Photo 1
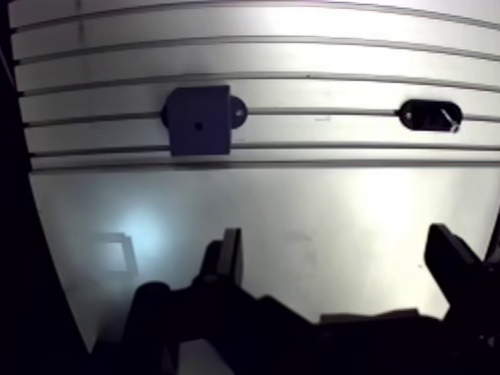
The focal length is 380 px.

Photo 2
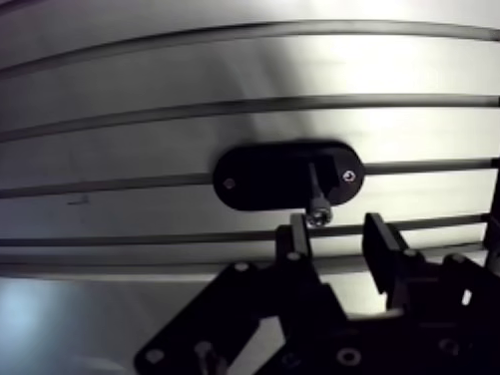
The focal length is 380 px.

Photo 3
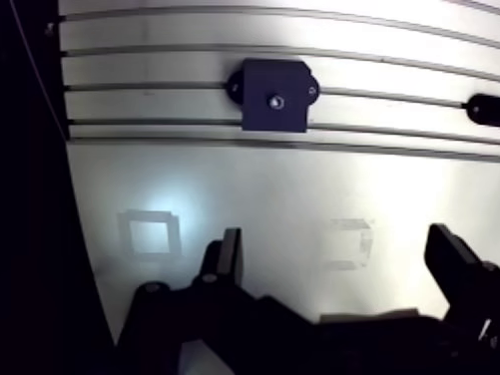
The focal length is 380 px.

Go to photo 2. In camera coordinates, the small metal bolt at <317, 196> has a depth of 230 millimeters.
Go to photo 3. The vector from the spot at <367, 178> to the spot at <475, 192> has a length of 194 millimeters.
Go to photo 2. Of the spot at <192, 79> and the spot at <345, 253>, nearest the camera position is the spot at <192, 79>.
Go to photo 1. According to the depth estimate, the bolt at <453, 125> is 474 millimeters from the camera.
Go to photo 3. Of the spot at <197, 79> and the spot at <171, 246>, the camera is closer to the spot at <197, 79>.
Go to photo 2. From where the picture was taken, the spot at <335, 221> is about 284 millimeters away.
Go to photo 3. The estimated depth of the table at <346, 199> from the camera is 543 millimeters.
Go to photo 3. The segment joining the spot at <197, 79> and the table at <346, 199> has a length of 268 millimeters.
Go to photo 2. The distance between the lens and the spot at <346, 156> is 252 millimeters.
